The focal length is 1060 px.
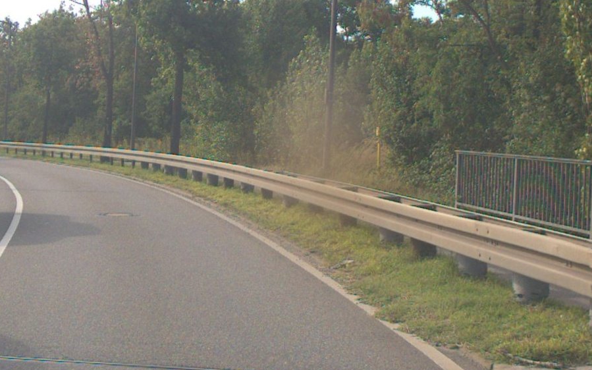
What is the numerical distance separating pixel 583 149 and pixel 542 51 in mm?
4014

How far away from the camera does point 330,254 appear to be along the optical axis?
1229 cm

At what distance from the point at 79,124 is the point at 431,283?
71495 millimetres

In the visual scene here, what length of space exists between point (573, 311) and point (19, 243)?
27.9 feet

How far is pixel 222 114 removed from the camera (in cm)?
4493

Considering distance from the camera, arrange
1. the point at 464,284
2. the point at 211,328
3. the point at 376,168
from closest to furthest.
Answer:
the point at 211,328 < the point at 464,284 < the point at 376,168

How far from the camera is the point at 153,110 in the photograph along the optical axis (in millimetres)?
71648

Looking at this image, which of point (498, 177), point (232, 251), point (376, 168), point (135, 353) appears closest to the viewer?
point (135, 353)

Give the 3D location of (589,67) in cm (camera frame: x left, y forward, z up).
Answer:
(-398, 1478, 153)

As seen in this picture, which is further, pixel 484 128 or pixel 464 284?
pixel 484 128

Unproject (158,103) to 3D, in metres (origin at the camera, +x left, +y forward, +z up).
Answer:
(9.28, 71.31, 5.22)

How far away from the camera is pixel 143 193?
25359 mm

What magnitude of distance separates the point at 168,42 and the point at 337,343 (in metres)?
27.1

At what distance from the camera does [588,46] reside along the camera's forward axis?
14.5 meters

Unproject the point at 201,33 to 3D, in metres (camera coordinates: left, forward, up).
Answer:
(2.92, 32.71, 4.48)

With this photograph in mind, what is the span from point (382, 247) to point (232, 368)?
5.80 metres

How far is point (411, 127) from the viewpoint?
24.2 m

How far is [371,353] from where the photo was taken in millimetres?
7501

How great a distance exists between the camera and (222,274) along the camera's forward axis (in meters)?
11.3

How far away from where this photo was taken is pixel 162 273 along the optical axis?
1141cm

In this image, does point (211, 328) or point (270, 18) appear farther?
point (270, 18)

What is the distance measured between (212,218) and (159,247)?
14.4ft

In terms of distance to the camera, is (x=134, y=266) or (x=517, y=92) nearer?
(x=134, y=266)
